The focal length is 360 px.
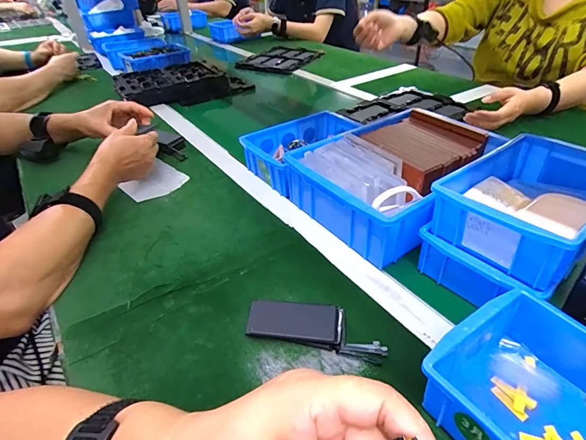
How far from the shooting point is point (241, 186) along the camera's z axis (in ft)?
1.984

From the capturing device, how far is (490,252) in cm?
34.8

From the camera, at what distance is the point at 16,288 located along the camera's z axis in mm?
374

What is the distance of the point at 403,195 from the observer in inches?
17.75

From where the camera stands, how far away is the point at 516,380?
313 millimetres

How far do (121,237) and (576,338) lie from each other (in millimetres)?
529

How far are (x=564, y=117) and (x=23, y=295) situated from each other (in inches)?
41.00

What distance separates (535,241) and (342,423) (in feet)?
0.791

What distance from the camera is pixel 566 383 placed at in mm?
307

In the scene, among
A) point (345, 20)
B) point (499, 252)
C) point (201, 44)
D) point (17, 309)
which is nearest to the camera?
point (499, 252)

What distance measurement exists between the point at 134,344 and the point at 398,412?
29.6 centimetres

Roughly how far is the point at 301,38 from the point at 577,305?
1.552 m

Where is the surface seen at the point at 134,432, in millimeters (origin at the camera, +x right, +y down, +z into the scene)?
(-85, 114, 193)

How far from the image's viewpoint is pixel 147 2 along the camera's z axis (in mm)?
2052

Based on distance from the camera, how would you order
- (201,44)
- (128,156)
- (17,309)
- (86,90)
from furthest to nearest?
1. (201,44)
2. (86,90)
3. (128,156)
4. (17,309)

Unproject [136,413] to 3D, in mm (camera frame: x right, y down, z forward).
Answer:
(-90, 112, 207)

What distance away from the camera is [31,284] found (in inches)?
15.20

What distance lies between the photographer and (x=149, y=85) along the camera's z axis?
0.976 metres

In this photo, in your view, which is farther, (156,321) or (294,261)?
(294,261)

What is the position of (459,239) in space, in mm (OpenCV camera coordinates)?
(172, 20, 370)

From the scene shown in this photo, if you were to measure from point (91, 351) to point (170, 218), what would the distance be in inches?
9.13

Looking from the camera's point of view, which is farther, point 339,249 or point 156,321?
point 339,249

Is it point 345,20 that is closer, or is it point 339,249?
point 339,249
